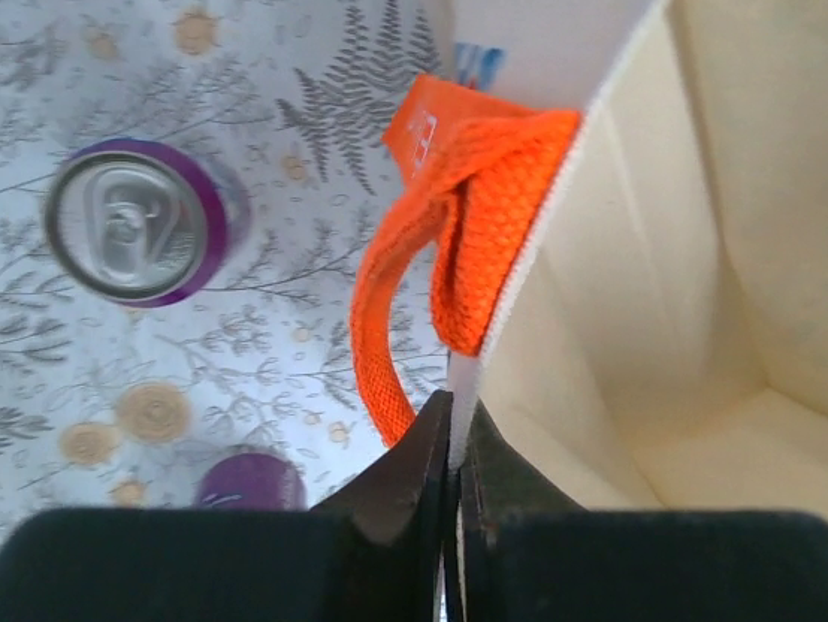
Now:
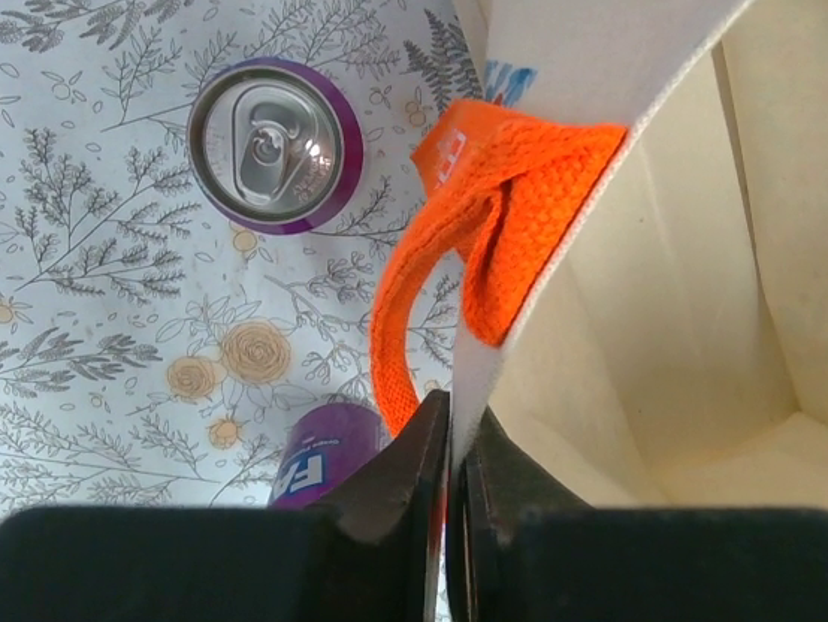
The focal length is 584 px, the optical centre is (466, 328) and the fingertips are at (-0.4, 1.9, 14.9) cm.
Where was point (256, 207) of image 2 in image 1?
[120, 284]
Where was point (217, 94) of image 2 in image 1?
[70, 178]
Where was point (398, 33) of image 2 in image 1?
[270, 92]
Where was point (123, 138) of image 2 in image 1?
out of view
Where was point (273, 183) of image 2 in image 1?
[135, 261]
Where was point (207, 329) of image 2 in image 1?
[99, 394]
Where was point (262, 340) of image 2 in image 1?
[159, 399]
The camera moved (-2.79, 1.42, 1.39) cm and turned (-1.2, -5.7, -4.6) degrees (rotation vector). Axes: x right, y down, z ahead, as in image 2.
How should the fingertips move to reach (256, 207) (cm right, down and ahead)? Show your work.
In image 1: (120, 284)
Lens distortion: small
Without the rotation = (120, 284) rotated by (1.2, 5.7, 4.6) degrees = (198, 250)
Disparity in x = 198 - 256 = -58 px
Pixels from centre = 198 - 466 = -268 px
Depth = (focal length * move right - pixels from centre * move ahead) / disparity = (584 * (-2.79) - (-268) * 1.39) / (-58) = (-1629.36 - (-372.52)) / (-58) = -1256.84 / (-58) = 21.7 cm
Right of the camera = (x - centre x) * depth / focal length = (256 - 466) * 21.7 / 584 = -7.8 cm
Down from the camera = (y - centre y) * depth / focal length = (207 - 328) * 21.7 / 584 = -4.5 cm
Offset = (right, down, depth) - fingertips = (-7.8, -4.5, 21.7) - (-0.4, 1.9, 14.9) = (-7.4, -6.4, 6.8) cm
Between the fingers? no
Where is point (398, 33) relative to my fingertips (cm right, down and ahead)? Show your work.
In image 1: (270, 92)
Lens distortion: small
Without the rotation = (270, 92) rotated by (1.2, 5.7, 4.6) degrees = (351, 72)
Disparity in x = 351 - 398 = -47 px
Pixels from centre = 351 - 466 = -115 px
Depth = (focal length * move right - pixels from centre * move ahead) / disparity = (584 * (-2.79) - (-115) * 1.39) / (-47) = (-1629.36 - (-159.85)) / (-47) = -1469.51 / (-47) = 31.3 cm
Right of the camera ≈ -3.7 cm
Down from the camera ≈ -16.0 cm
Offset = (right, down, depth) - fingertips = (-3.7, -16.0, 31.3) - (-0.4, 1.9, 14.9) = (-3.3, -17.9, 16.4) cm
Between the fingers? no
